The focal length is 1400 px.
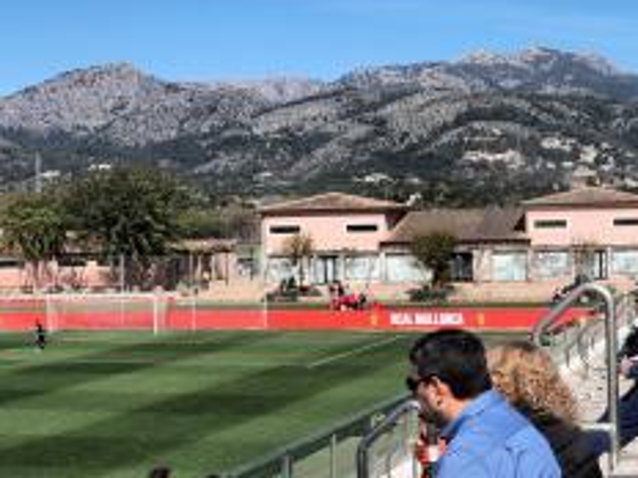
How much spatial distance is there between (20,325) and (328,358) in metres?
20.1

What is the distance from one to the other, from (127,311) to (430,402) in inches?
2426

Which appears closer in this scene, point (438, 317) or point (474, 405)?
point (474, 405)

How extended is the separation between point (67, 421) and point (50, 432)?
1631 millimetres

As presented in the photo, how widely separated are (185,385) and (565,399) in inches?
1477

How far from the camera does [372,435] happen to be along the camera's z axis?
742 cm

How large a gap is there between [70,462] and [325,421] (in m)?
6.60

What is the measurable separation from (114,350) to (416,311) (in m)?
12.9

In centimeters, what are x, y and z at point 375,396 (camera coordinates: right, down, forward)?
(153, 422, 3791)

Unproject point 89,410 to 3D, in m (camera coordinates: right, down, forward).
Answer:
(-5.89, 4.45, 38.12)

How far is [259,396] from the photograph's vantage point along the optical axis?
39.5 meters

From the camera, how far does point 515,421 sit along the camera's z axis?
435 cm

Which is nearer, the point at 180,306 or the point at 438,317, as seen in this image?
the point at 438,317

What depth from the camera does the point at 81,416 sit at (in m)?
37.2

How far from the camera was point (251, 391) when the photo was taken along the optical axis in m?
40.7

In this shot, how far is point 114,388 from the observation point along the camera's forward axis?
42.8 m

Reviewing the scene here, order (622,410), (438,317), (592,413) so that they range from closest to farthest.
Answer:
(622,410) < (592,413) < (438,317)

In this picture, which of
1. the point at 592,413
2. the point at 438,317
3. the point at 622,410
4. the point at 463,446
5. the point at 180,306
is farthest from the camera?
the point at 180,306

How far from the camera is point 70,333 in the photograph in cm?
6040

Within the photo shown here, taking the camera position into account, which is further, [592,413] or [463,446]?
[592,413]

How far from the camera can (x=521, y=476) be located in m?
4.24

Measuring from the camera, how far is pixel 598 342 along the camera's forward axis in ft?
73.4

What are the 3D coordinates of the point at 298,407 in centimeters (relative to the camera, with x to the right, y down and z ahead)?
(-49, 437, 3710)
